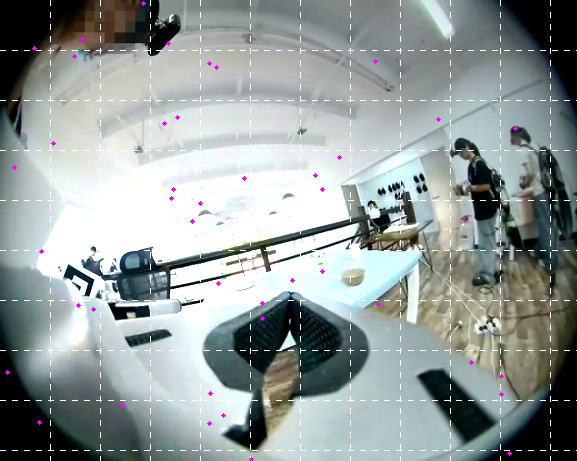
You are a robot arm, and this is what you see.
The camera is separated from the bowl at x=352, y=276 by 0.53 m.
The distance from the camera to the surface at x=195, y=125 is 2.25 m.
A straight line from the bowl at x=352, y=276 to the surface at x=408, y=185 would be 4.98 m long.
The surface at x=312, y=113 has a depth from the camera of 2.56 m.
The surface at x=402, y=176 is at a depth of 3.66 m.
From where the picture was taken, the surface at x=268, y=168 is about 4.71 m away.
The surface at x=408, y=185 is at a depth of 3.52 m.
